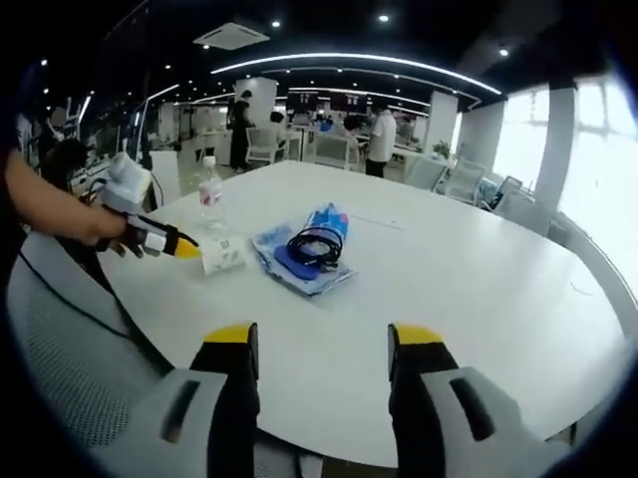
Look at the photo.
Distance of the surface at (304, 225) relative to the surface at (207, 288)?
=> approx 303 millimetres
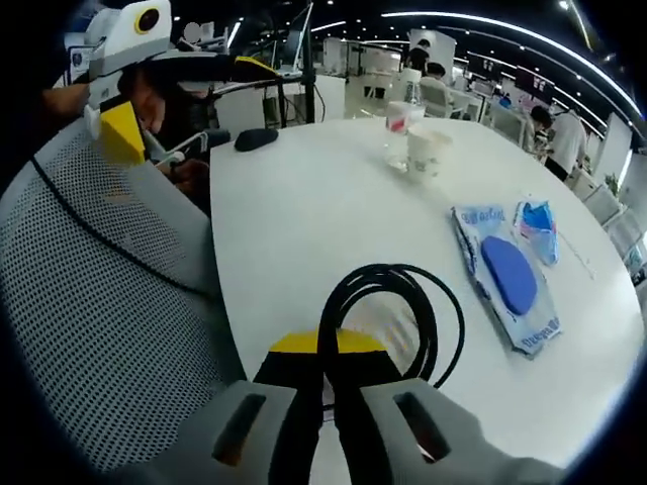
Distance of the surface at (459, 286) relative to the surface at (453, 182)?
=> approx 223 millimetres
